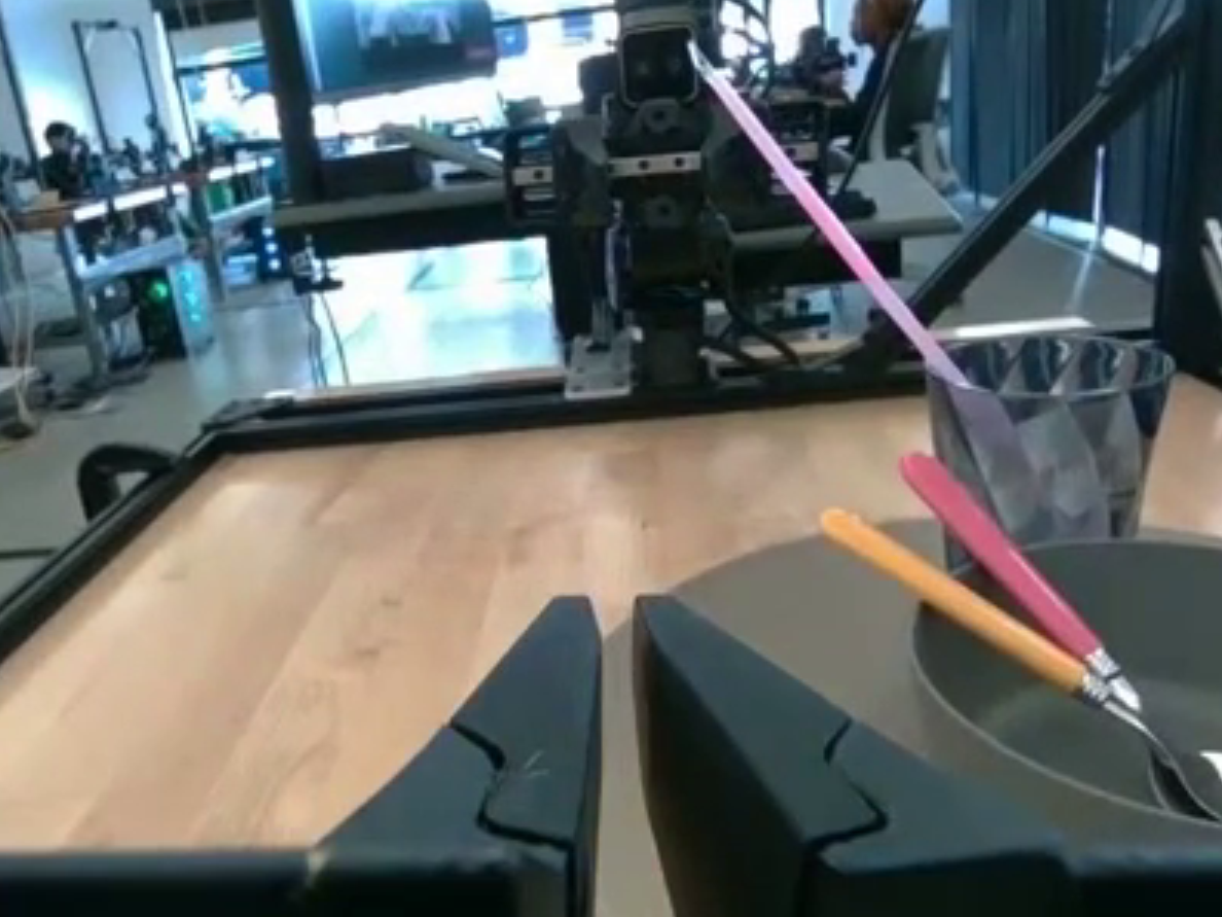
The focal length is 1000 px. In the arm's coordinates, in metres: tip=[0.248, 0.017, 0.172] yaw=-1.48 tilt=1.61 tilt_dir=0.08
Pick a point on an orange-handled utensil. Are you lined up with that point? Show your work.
Orange-handled utensil: pixel (951, 597)
Going straight down, the gripper lands: below the picture
Offset right in the picture ≈ 0.125 m
Offset up in the picture ≈ 0.207 m
Picture right, in the arm's axes = (cos(yaw), sin(yaw)) = (cos(-1.48), sin(-1.48)) = (0.091, -0.996)
Picture up, in the arm's axes = (-sin(yaw), cos(yaw)) = (0.996, 0.091)
Move = offset right × picture right + offset up × picture up = 0.125 × (0.091, -0.996) + 0.207 × (0.996, 0.091) = (0.218, -0.106) m
New position = tip + move = (0.248, 0.017) + (0.218, -0.106) = (0.466, -0.089) m
Length of the move = √(0.218² + (-0.106)²) = 0.242 m
Lined up (within 0.02 m)? 0.242 ≥ 0.02, so no
